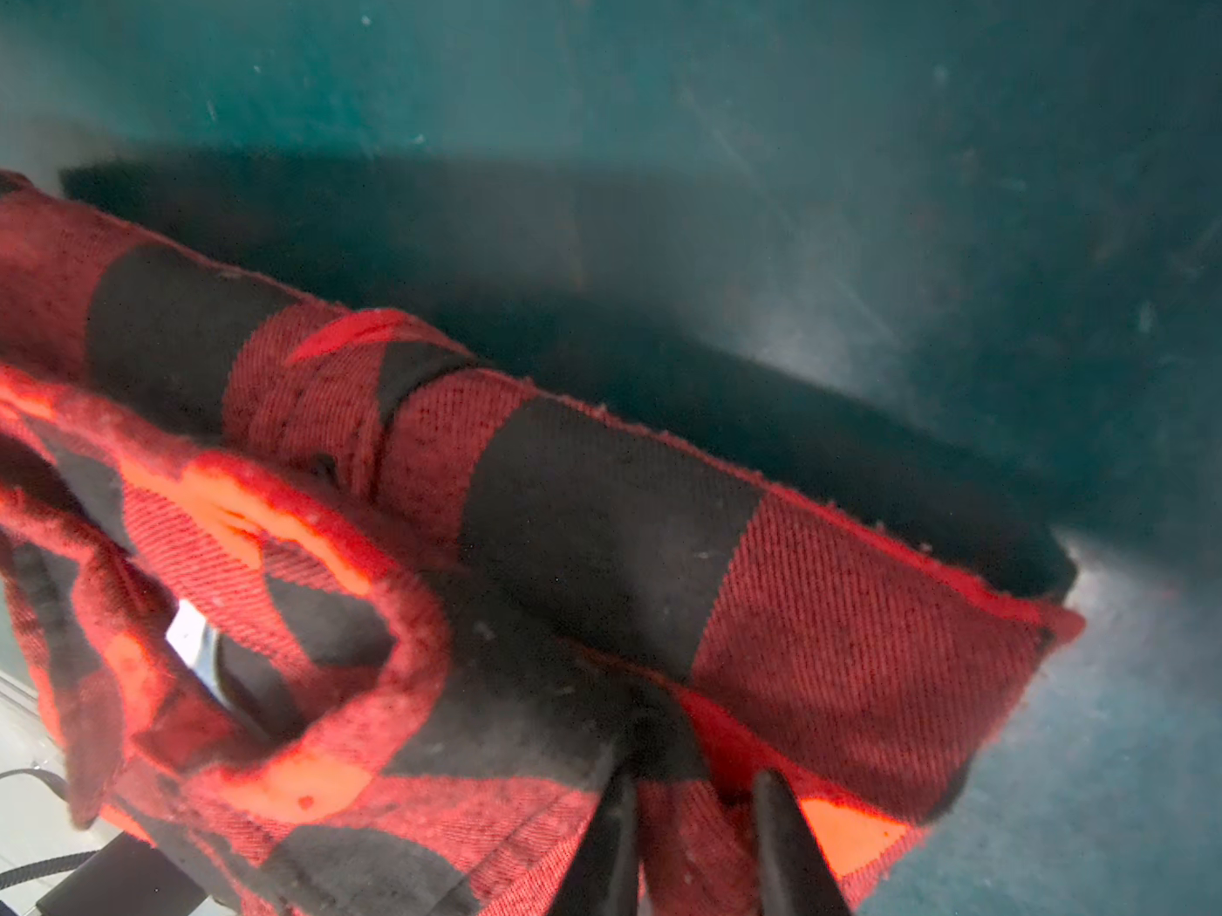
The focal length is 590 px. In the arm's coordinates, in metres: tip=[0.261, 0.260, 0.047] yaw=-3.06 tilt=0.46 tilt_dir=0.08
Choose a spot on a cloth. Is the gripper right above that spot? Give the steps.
Cloth: at (506, 598)
Spot straight below the gripper: (744, 660)
Error right in the picture ≈ -0.026 m
Error up in the picture ≈ 0.031 m
Picture right, in the arm's axes = (cos(yaw), sin(yaw)) = (cos(-3.06), sin(-3.06)) = (-0.997, -0.082)
Picture up, in the arm's axes = (-sin(yaw), cos(yaw)) = (0.082, -0.997)
Move = error right * picture right + error up * picture up = -0.026 * (-0.997, -0.082) + 0.031 * (0.082, -0.997) = (0.028, -0.029) m
Target = tip + move = (0.261, 0.260) + (0.028, -0.029) = (0.289, 0.231) m
Distance to move = sqrt(0.028^2 + (-0.029)^2) = 0.040 m
Lined up (within 0.02 m)? 0.040 >= 0.02, so no
